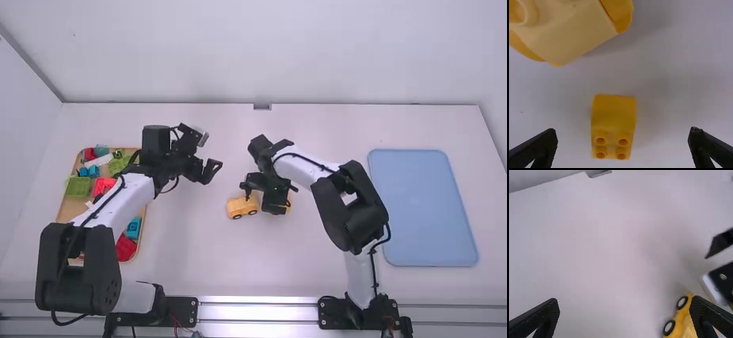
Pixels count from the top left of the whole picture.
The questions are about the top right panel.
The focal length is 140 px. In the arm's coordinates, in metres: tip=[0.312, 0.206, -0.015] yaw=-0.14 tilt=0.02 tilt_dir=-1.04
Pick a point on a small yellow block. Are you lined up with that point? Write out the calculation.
Small yellow block: at (613, 122)
Spot straight below the gripper: (622, 135)
Offset right in the image ≈ -0.006 m
Offset up in the image ≈ 0.011 m
Image right, in the arm's axes = (cos(yaw), sin(yaw)) = (cos(-0.14), sin(-0.14)) = (0.990, -0.140)
Image up, in the arm's axes = (-sin(yaw), cos(yaw)) = (0.140, 0.990)
Move = offset right × image right + offset up × image up = -0.006 × (0.990, -0.140) + 0.011 × (0.140, 0.990) = (-0.004, 0.012) m
New position = tip + move = (0.312, 0.206) + (-0.004, 0.012) = (0.308, 0.218) m
Length of the move = √((-0.004)² + 0.012²) = 0.013 m
Lined up (within 0.02 m)? 0.013 < 0.02, so yes
